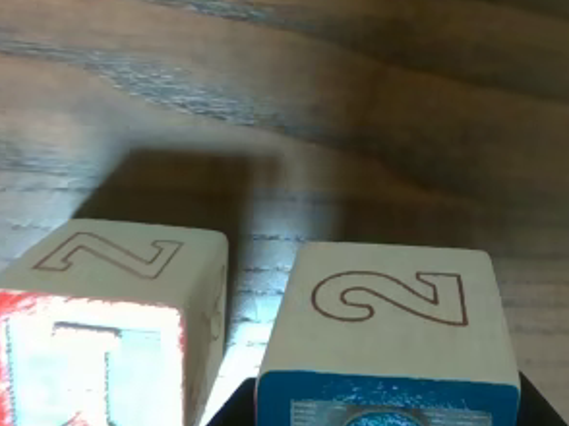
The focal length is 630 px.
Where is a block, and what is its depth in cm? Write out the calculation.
Position in the image: (388, 382)
Edges: (258, 394), (517, 394)
Size in pixels = 517 - 258 = 259 px
Actual size: about 3.0 cm
Depth = focal length * actual size / size in pixels = 630 * 3.0 / 259 = 7.3 cm
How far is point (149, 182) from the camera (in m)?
0.115
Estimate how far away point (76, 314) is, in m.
0.090
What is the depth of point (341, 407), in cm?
7.3
